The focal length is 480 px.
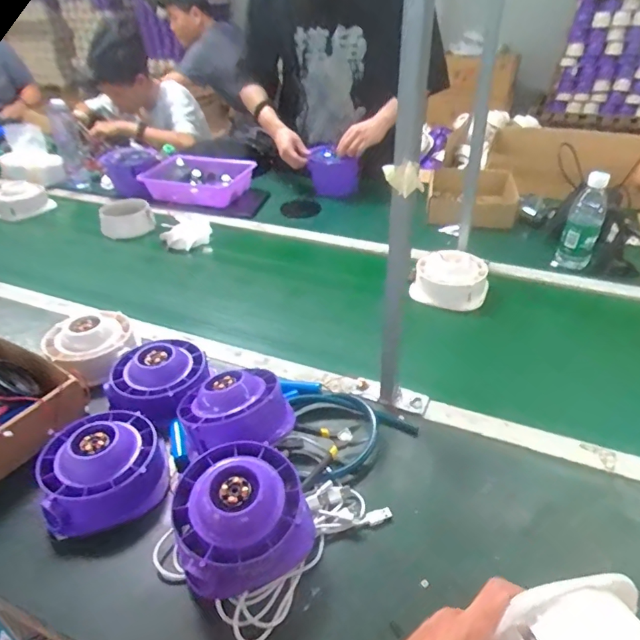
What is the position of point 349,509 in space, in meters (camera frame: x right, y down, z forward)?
(0.033, 0.214, 0.538)

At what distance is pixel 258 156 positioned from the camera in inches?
61.08

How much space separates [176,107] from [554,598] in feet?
6.11

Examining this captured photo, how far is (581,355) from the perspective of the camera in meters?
0.86

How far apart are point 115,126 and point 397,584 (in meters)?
1.97

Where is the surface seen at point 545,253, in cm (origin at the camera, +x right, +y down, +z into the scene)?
(54.1, -16.0, 115.5)

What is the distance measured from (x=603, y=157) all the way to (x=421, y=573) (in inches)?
62.18

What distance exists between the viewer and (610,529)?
20.11 inches

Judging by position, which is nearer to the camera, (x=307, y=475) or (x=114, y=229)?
(x=307, y=475)

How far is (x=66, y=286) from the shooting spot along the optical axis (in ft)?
4.05

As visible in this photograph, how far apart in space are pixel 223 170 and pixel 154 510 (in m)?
1.15

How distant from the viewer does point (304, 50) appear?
52.81 inches

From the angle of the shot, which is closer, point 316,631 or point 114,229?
point 316,631

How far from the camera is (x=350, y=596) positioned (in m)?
0.47

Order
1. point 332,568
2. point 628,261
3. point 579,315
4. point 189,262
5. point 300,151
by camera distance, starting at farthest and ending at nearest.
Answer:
1. point 300,151
2. point 189,262
3. point 628,261
4. point 579,315
5. point 332,568

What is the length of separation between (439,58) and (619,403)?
93.0 cm

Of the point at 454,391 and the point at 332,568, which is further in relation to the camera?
the point at 454,391

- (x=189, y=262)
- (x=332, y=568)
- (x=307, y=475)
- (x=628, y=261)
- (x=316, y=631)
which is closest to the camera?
(x=316, y=631)

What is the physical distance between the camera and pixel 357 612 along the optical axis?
459 mm

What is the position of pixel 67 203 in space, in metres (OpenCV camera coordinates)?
(-0.778, -0.358, 1.500)

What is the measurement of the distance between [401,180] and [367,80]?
40.46 inches

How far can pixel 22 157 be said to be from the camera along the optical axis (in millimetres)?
1419

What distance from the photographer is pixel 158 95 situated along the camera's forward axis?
1.92 meters
